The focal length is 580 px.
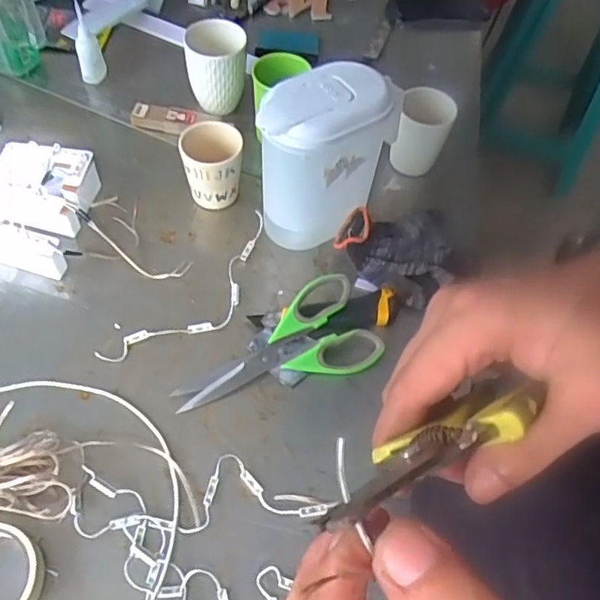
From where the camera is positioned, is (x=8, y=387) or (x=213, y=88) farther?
(x=213, y=88)

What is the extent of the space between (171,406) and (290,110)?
1.044 ft

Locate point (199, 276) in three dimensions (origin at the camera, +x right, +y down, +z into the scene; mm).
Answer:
(-117, -27, 676)

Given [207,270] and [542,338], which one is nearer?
[542,338]

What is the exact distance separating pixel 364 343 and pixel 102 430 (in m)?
0.290

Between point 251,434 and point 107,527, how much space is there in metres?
0.157

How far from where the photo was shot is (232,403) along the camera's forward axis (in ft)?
1.958

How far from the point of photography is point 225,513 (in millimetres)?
534

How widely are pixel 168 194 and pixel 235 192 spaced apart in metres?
0.095

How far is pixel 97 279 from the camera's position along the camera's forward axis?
2.203ft

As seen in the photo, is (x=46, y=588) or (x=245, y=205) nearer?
(x=46, y=588)

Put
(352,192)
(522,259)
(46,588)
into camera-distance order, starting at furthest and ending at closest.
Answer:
(522,259), (352,192), (46,588)

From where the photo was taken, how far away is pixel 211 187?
709 mm

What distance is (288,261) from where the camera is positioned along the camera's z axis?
0.707 meters

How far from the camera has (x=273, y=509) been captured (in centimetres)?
53.8

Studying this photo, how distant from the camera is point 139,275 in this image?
68.3 centimetres

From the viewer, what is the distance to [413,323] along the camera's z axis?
66.4cm

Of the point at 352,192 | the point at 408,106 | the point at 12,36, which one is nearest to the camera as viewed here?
the point at 352,192

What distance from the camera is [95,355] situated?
61.4 cm

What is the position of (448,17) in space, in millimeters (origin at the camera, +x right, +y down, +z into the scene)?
(259, -494, 1045)

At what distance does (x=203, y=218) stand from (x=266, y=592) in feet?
1.463

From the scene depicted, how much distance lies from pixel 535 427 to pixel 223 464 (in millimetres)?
391

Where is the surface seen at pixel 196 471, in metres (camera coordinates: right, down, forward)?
(-0.100, 0.165, 0.556)
